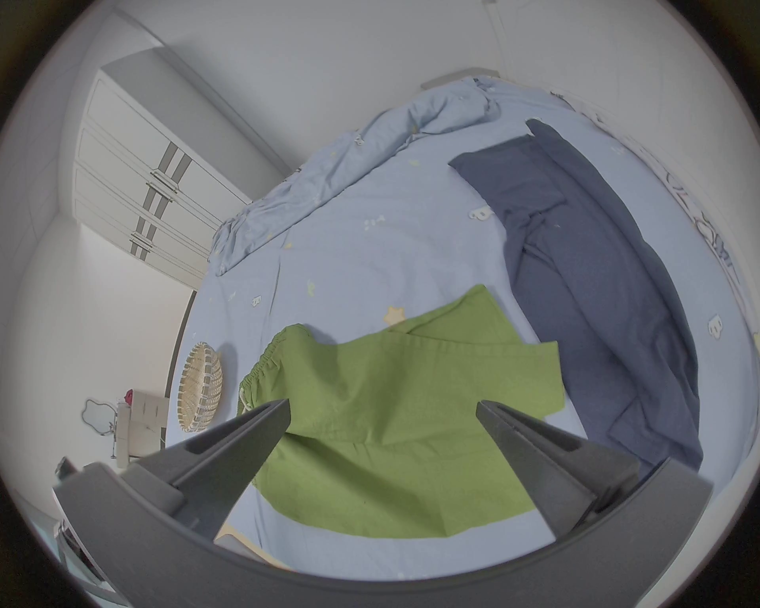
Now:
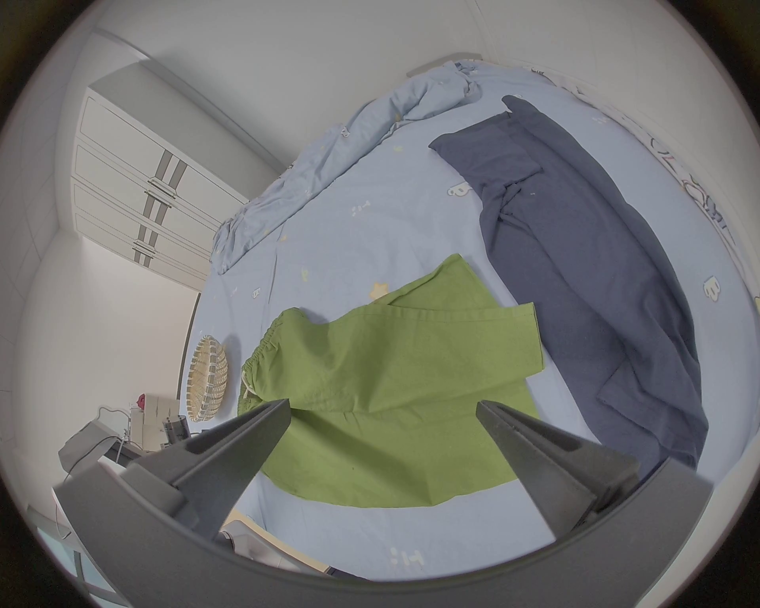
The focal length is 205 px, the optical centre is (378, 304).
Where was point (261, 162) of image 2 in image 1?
[266, 162]
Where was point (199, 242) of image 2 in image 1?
[198, 239]
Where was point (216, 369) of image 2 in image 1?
[211, 380]
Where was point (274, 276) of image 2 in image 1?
[276, 285]
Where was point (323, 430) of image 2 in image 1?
[330, 458]
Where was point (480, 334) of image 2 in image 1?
[503, 370]
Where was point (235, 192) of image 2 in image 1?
[239, 192]
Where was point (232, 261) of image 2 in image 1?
[231, 263]
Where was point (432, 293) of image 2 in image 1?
[453, 323]
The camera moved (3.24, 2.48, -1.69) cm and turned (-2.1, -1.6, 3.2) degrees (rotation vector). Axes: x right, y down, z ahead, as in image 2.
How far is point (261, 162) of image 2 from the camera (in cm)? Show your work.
Match in image 1: (266, 162)
Lens distortion: too large to triangulate
Estimated depth ≈ 124.8 cm
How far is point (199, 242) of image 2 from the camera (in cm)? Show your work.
Match in image 1: (198, 239)
Lens distortion: too large to triangulate
Estimated depth ≈ 130.3 cm
